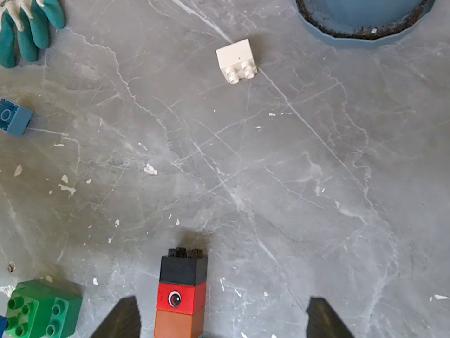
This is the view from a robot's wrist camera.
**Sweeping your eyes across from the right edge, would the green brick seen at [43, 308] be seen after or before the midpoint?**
After.

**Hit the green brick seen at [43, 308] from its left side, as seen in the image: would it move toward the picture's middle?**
Yes.

